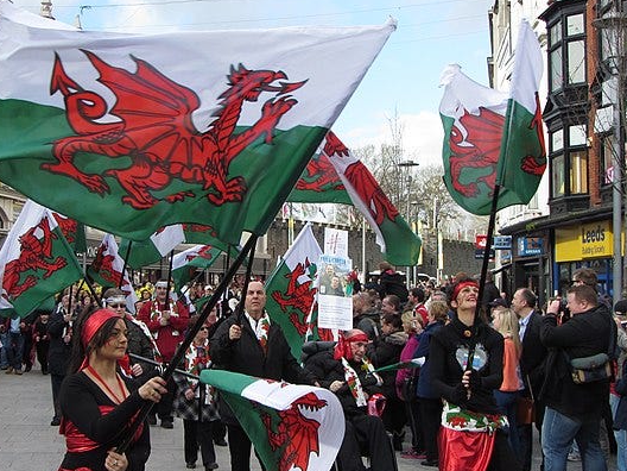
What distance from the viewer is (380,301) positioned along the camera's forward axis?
16.8 meters

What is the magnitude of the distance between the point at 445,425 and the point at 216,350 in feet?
7.09

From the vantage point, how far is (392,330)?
37.3 ft

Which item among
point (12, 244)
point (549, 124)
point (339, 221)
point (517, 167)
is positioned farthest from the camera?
point (339, 221)

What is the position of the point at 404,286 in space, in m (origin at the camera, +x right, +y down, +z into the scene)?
(1.91, 1.06, 19.53)

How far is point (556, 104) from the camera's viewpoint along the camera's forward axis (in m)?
30.7

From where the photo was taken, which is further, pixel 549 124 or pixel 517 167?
pixel 549 124

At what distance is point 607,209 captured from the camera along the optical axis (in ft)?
89.7

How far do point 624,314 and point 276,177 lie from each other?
768 centimetres

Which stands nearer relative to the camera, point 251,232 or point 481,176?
point 251,232

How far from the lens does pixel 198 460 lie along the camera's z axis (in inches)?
407

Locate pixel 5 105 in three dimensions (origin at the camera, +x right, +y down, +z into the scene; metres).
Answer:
(-1.52, -0.64, 4.49)

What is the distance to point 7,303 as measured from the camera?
12394 millimetres

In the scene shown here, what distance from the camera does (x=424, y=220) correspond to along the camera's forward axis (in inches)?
2148

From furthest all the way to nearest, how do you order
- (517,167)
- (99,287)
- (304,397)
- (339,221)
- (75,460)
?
(339,221) → (99,287) → (517,167) → (304,397) → (75,460)

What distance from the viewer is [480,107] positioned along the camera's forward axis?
26.6 ft

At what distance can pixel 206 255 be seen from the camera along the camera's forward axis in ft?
56.7

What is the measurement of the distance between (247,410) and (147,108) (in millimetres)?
1706

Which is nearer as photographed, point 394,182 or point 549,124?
point 549,124

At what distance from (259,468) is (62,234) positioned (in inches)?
165

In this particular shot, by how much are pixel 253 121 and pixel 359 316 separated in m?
9.12

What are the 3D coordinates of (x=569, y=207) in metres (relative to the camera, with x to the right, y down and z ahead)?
(8.43, -0.92, 30.93)

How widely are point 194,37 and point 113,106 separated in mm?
568
